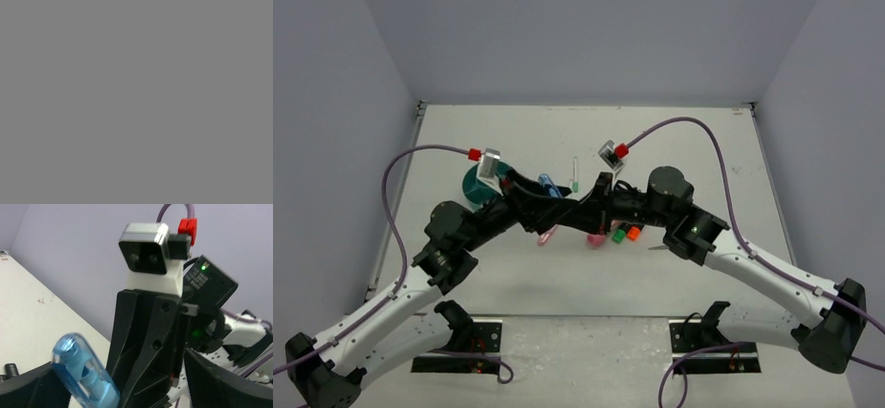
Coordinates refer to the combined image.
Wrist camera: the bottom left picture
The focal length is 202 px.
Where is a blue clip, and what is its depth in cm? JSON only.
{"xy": [87, 384], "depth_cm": 11.1}
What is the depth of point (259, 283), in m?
0.651
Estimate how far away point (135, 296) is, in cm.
18.0
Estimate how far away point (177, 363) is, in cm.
20.3
